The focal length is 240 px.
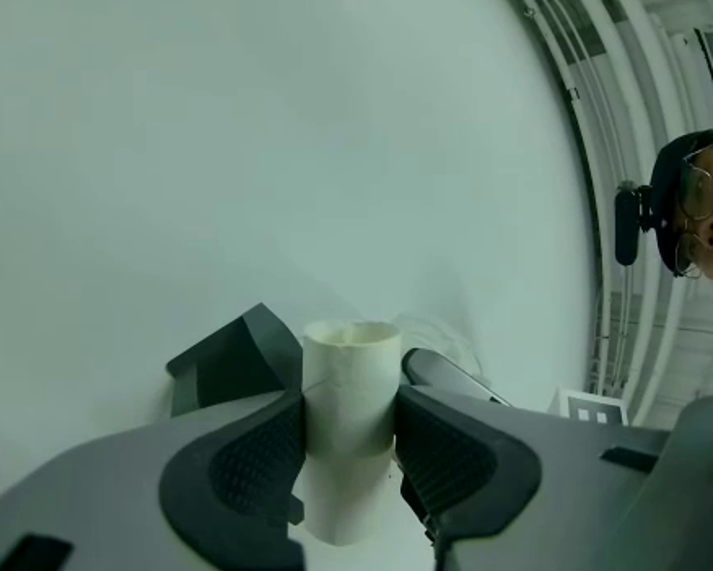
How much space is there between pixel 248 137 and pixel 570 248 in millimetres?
980

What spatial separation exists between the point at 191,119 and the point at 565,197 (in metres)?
1.006

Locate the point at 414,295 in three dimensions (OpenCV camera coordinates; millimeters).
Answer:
(69, 12, 289)

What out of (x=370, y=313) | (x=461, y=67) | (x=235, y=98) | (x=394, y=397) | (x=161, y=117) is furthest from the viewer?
(x=461, y=67)

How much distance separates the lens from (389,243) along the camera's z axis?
26.3 centimetres

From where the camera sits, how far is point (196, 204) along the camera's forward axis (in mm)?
160

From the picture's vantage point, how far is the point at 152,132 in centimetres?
13.3

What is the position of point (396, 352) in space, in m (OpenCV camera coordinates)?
(0.015, 0.025, 0.089)

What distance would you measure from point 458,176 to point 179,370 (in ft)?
1.301

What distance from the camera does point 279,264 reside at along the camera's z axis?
0.201 metres

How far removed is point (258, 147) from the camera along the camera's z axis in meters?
0.180

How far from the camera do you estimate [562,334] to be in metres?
0.699

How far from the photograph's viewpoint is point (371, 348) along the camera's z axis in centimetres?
8.1

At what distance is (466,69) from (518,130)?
20.8 centimetres

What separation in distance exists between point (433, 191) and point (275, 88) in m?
0.216

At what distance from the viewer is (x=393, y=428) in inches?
3.62

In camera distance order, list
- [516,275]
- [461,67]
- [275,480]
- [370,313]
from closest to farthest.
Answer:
[275,480] → [370,313] → [461,67] → [516,275]

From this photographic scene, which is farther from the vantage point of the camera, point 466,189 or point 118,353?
point 466,189

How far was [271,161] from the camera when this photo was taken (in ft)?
0.614

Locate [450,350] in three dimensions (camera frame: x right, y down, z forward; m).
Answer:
(0.135, 0.094, 0.339)

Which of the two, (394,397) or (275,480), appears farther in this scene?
(394,397)

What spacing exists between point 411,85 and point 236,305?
13.29 inches

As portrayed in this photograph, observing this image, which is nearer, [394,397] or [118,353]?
[394,397]
